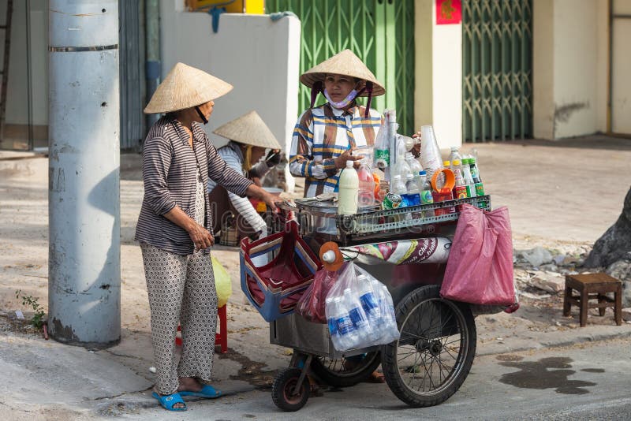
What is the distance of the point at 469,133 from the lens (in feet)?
82.0

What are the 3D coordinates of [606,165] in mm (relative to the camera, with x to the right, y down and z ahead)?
(3795, -592, 22111)

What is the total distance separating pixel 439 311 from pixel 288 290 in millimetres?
899

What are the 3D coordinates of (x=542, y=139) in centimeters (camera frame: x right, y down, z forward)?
(346, -109, 2582)

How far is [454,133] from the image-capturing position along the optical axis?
77.9 ft

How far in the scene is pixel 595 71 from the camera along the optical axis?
2632cm

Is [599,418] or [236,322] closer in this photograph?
[599,418]

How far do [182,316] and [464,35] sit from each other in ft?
52.7

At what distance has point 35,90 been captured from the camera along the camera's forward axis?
21.0 metres

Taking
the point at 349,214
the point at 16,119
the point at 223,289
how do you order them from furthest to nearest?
the point at 16,119 > the point at 223,289 > the point at 349,214

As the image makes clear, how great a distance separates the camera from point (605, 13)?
1027 inches

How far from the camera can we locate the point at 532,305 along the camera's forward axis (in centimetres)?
1247

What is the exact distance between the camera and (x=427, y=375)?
30.7ft

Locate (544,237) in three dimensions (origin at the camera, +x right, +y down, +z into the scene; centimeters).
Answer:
(209, 25, 1546)

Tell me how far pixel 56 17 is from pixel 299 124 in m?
1.51

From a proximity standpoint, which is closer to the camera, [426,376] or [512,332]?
[426,376]

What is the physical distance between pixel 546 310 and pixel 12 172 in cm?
849

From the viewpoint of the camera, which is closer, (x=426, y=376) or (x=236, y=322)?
(x=426, y=376)

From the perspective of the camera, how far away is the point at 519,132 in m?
25.9

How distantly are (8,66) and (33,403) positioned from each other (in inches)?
511

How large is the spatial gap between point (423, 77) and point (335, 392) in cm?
1434

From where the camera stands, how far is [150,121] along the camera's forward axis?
69.6ft

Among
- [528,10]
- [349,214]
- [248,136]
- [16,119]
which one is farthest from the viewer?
[528,10]
